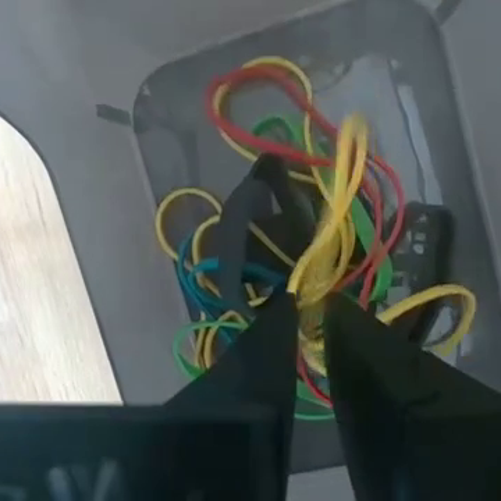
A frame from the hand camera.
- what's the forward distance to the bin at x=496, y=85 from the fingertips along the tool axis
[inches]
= 2.9
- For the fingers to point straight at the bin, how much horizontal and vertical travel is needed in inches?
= right by 2.9, up by 2.1
